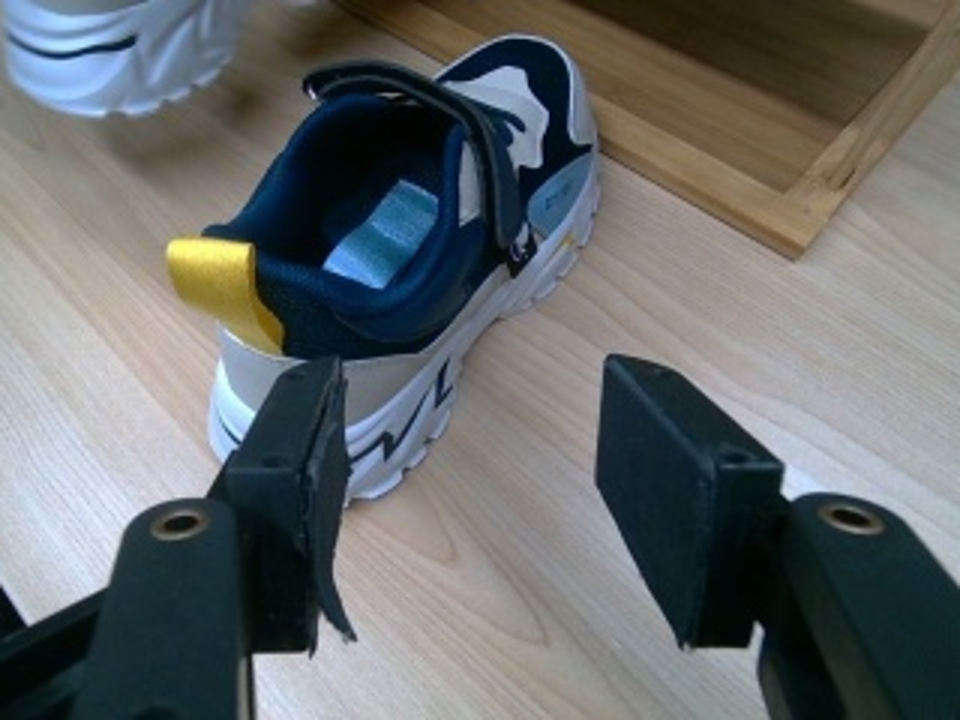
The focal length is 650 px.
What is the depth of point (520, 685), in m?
0.20
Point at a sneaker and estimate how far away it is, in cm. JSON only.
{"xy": [409, 232], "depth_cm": 22.4}
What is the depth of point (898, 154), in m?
0.29
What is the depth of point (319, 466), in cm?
7.9
